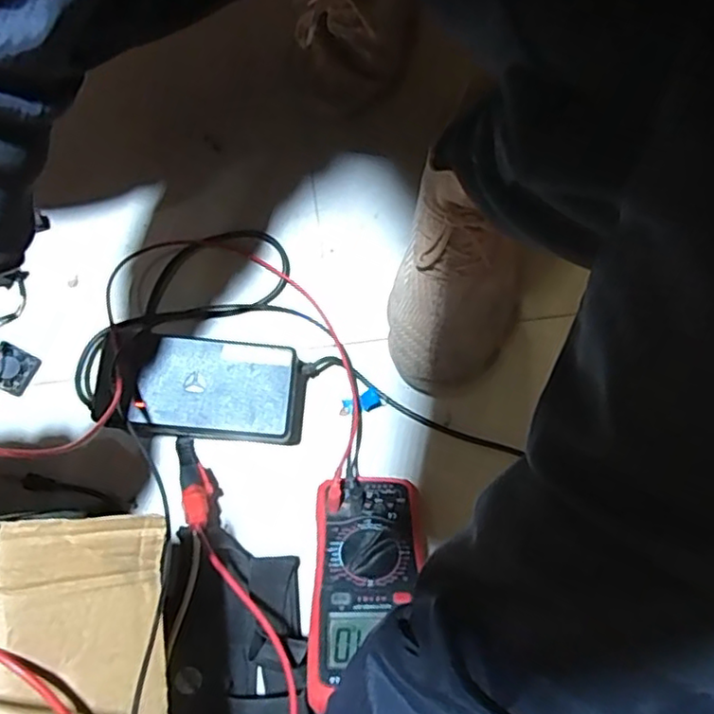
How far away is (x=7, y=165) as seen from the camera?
296 millimetres

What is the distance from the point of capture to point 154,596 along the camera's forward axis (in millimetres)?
404

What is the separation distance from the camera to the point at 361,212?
2.056 feet

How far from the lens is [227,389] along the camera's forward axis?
52.7 centimetres

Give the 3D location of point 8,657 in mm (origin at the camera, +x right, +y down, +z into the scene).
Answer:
(-194, 167, 352)

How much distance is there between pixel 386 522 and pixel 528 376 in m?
0.197

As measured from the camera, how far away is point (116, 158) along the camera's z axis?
612 mm

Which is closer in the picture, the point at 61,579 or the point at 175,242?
the point at 61,579

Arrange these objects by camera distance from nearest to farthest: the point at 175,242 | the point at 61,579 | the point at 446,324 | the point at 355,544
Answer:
the point at 61,579 → the point at 355,544 → the point at 446,324 → the point at 175,242

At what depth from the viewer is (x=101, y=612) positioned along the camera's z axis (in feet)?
1.266

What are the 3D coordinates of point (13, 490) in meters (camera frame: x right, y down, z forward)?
(-0.299, 0.116, 0.550)

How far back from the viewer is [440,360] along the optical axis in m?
0.550

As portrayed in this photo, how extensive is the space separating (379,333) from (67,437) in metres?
0.300

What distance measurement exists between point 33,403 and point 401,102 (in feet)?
1.514

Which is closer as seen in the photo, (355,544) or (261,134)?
(355,544)

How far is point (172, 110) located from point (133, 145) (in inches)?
2.06

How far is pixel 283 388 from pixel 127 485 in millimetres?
175

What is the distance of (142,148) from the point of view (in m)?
0.620

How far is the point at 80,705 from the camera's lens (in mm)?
367

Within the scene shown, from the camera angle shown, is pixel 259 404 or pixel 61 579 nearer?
pixel 61 579

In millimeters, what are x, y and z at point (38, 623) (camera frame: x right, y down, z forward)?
(-184, 154, 365)

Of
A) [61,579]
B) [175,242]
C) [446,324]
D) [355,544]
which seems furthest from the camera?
[175,242]

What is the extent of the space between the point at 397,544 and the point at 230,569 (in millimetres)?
139
